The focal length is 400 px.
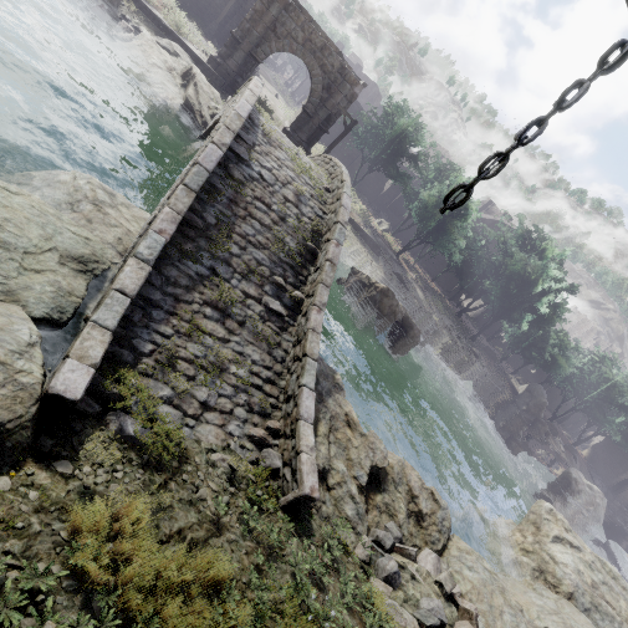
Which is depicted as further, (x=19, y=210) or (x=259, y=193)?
(x=259, y=193)

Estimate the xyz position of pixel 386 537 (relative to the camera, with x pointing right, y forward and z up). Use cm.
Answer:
(148, 819, -447)

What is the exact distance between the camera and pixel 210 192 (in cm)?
897

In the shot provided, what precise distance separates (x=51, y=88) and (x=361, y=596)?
16222 mm

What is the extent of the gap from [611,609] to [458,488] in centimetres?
643

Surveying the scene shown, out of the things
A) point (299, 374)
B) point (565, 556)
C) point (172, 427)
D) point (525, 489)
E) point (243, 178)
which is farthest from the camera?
point (525, 489)

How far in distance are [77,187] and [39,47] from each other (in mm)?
10126

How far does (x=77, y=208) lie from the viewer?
8.04 m

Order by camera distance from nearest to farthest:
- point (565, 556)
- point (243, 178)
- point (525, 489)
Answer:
point (243, 178)
point (565, 556)
point (525, 489)

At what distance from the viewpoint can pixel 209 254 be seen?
8.50 meters

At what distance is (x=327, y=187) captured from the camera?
12670mm

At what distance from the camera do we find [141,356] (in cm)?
649

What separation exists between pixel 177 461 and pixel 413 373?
62.0 feet

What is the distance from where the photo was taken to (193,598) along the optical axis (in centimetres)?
426

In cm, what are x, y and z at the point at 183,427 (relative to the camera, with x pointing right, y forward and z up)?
(-197, 630, -170)

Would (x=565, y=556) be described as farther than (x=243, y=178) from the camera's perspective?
Yes

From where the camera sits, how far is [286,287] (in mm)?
9691

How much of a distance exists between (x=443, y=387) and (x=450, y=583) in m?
20.5

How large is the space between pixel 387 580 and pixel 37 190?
9.93 metres

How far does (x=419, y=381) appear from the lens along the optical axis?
24233 millimetres

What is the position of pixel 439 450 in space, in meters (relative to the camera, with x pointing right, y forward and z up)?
(6.21, 19.59, -6.66)

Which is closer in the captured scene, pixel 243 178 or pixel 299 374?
pixel 299 374

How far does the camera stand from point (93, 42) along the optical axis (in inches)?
663
